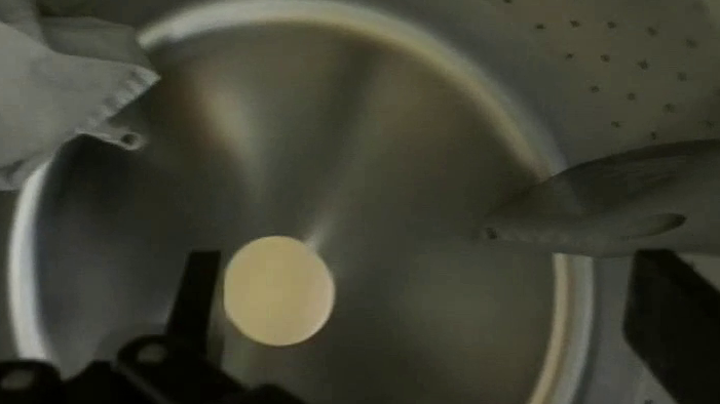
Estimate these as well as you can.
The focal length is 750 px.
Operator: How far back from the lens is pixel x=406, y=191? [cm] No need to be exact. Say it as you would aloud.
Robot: Fifty-two centimetres
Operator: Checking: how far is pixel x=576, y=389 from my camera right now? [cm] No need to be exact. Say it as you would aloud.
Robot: Fifty-four centimetres
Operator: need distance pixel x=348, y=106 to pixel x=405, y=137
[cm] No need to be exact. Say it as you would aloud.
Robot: Four centimetres
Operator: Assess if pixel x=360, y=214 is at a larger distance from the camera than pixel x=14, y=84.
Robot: Yes
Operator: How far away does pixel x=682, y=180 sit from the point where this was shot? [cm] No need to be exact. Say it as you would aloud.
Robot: Forty-two centimetres
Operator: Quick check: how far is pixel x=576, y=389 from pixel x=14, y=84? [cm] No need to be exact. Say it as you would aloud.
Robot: Forty-one centimetres
